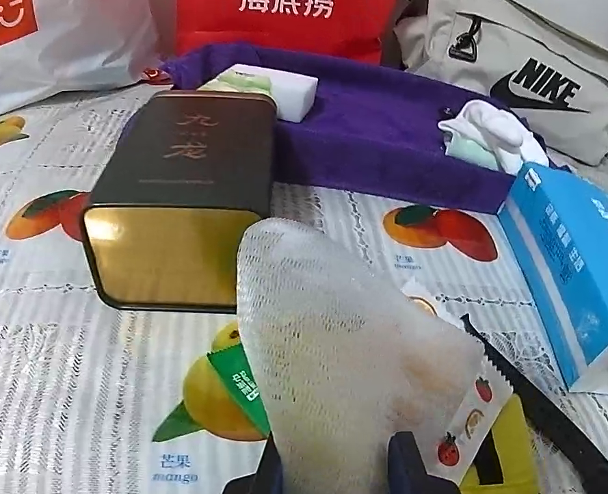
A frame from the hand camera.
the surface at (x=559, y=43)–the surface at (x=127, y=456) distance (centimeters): 59
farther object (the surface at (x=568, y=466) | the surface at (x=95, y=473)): surface at (x=568, y=466)
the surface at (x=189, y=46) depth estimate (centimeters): 42
